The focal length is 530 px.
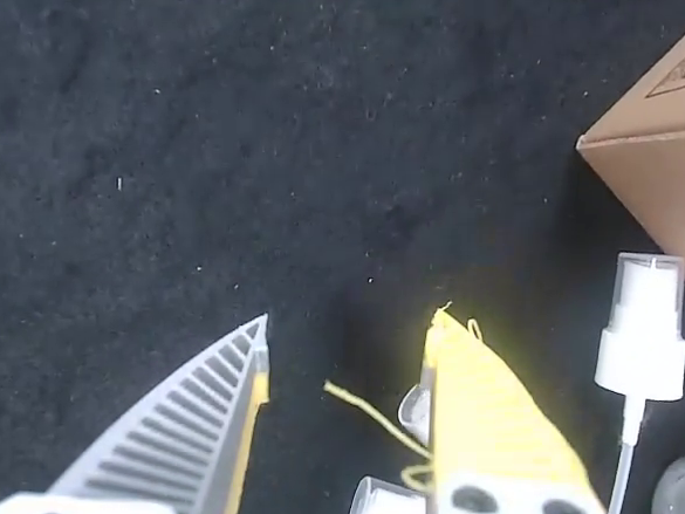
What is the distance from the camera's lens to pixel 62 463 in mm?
189

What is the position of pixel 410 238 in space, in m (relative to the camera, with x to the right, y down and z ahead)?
(0.026, -0.007, 0.200)

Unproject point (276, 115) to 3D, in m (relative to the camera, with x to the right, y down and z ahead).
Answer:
(-0.024, -0.052, 0.196)

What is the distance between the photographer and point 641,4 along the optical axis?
0.208 meters

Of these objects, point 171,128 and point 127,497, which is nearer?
point 127,497

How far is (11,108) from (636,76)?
234 millimetres

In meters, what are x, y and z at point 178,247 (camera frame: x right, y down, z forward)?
(-0.059, -0.003, 0.191)

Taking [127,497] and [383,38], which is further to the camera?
[383,38]

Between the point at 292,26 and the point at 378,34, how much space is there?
0.108ft

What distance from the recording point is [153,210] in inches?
7.54

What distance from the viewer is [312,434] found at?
197 millimetres

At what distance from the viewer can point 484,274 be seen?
203mm

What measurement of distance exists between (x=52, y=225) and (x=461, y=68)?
16.2cm

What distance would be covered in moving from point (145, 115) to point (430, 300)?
0.410 ft

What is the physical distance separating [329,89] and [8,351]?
0.492 ft

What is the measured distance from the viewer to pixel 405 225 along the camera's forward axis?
0.200 metres

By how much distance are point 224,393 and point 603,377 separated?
0.150 metres

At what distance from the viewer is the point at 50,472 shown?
0.620 ft

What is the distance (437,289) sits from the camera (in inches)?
7.94

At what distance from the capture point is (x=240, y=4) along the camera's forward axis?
200 mm

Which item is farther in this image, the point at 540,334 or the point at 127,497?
the point at 540,334
